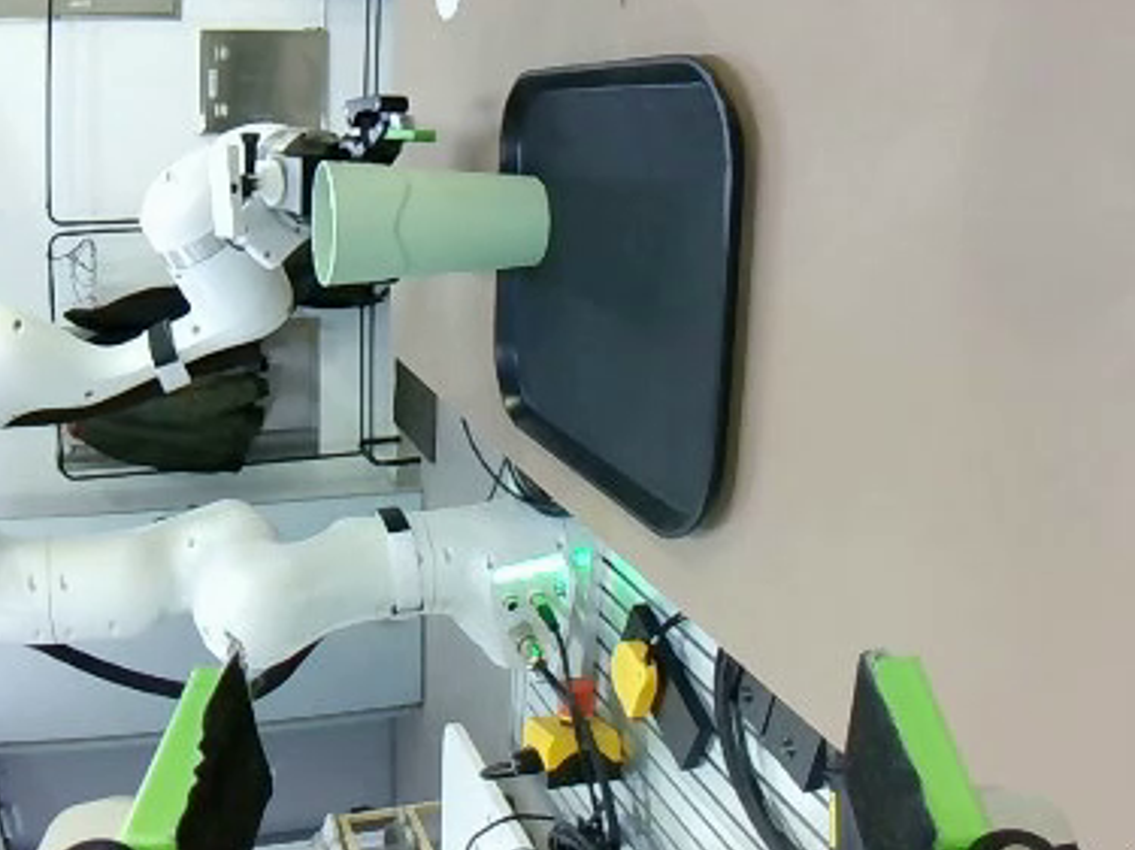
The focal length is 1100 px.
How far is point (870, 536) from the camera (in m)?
0.455
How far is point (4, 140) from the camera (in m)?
3.940
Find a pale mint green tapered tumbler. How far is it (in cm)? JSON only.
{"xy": [382, 219], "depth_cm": 71.4}
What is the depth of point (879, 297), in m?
0.441
